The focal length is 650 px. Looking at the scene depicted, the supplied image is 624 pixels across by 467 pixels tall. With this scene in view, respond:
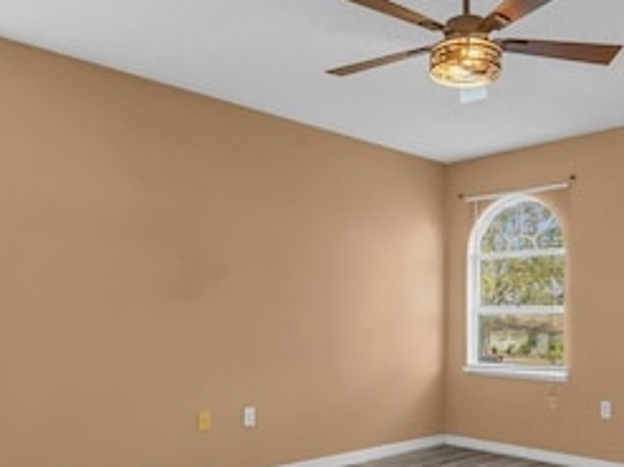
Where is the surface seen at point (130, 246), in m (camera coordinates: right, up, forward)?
(-1.02, -0.12, 3.97)

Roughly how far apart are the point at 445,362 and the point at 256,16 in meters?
3.49

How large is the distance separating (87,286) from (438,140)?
284 centimetres

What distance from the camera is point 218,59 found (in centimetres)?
386

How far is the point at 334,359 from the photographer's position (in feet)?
15.9

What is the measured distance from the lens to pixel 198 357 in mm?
4152

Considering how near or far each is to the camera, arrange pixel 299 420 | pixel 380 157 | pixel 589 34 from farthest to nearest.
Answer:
pixel 380 157
pixel 299 420
pixel 589 34

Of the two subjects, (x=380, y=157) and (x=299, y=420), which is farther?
(x=380, y=157)

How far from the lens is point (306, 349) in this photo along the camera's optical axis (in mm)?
4705

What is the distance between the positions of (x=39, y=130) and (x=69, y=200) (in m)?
0.38

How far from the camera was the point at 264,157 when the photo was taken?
4.65 m

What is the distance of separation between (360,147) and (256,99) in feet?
3.61

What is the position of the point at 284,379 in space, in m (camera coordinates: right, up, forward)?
(-0.18, -1.06, 4.54)

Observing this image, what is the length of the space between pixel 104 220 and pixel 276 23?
145 centimetres

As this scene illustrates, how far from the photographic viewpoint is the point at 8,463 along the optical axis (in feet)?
11.1

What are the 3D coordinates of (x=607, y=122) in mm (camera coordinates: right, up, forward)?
(2101, 749, 4618)

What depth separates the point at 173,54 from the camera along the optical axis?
12.5ft

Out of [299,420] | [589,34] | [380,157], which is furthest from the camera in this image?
[380,157]

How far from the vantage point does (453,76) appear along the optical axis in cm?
275

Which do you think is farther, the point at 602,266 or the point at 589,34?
the point at 602,266

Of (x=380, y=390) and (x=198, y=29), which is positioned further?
(x=380, y=390)

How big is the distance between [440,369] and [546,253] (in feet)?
4.55

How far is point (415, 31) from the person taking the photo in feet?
11.1
